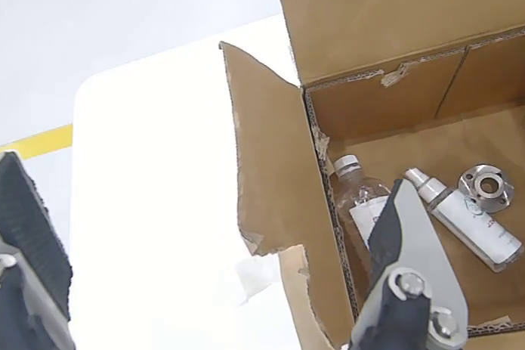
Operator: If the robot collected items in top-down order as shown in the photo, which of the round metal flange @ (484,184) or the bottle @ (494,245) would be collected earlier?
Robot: The round metal flange.
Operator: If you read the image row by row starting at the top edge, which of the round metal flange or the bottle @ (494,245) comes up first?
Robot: The round metal flange.
